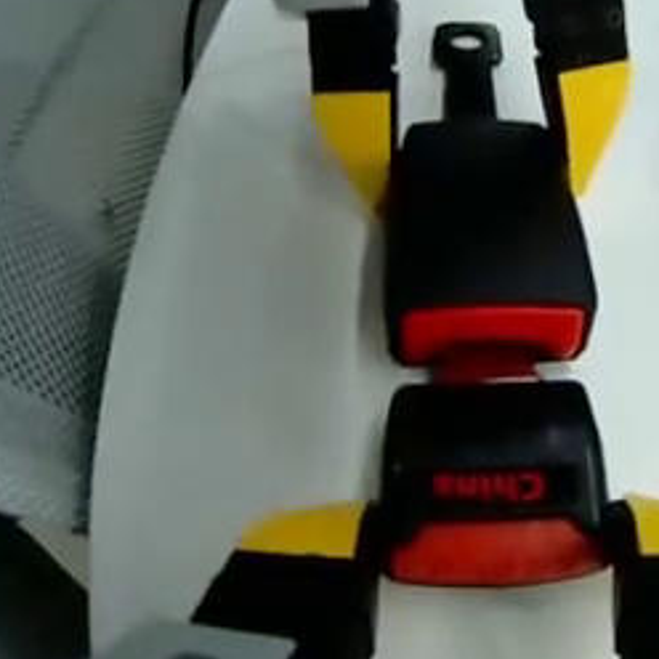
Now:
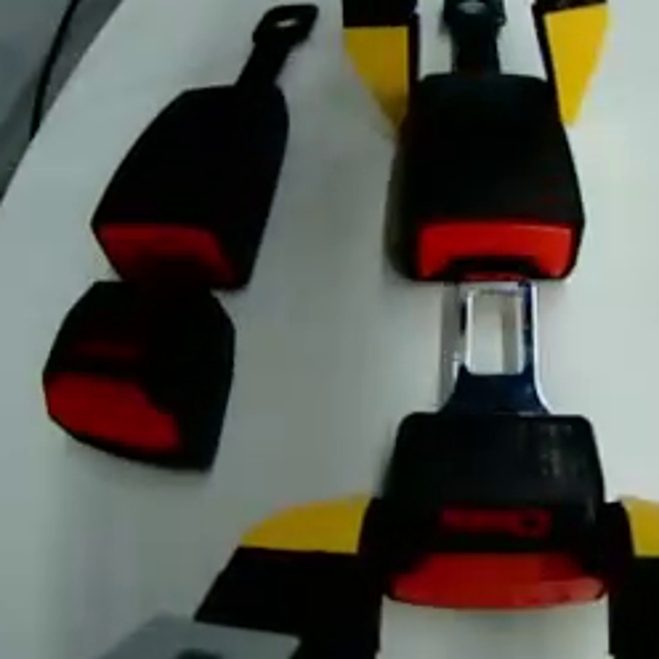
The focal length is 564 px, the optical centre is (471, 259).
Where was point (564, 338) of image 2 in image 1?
out of view
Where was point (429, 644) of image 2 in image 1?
out of view
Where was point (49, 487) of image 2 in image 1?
hidden
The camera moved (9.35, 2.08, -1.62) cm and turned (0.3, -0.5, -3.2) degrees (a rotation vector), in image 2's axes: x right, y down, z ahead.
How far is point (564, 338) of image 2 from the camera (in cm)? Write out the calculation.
In image 1: out of view, so can't triangulate
Depth ≈ 16.2 cm
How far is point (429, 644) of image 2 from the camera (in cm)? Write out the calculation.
In image 1: out of view, so can't triangulate
Depth ≈ 11.6 cm
